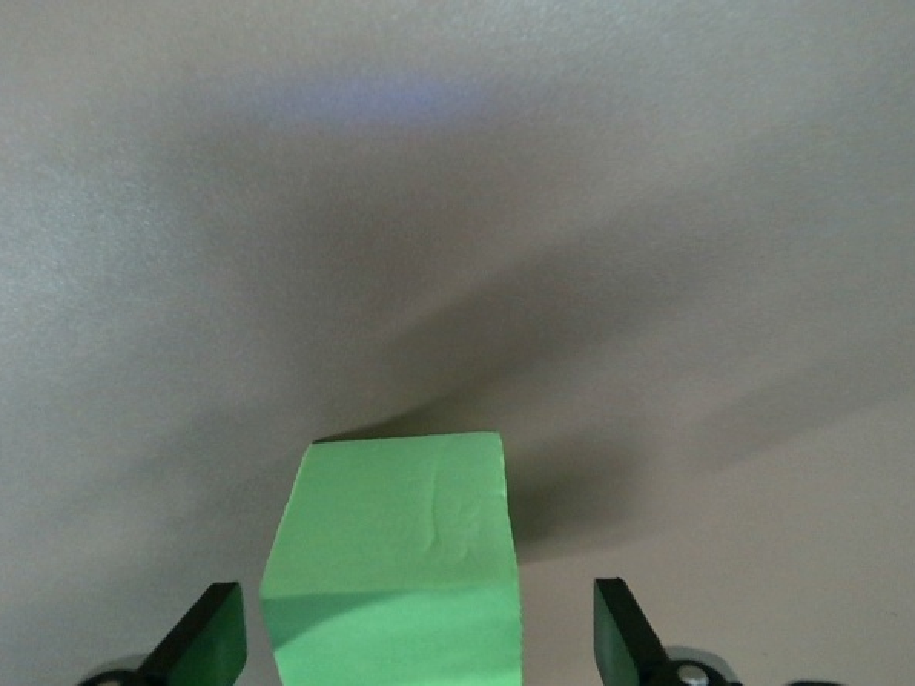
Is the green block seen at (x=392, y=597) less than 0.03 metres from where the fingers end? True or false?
False
